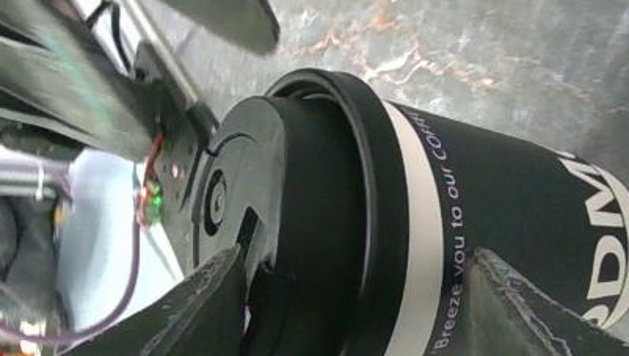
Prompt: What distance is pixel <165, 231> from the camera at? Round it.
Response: About 57 centimetres from the camera.

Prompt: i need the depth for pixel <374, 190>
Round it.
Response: I'd estimate 14 centimetres.

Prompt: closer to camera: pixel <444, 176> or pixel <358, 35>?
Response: I'd say pixel <444, 176>.

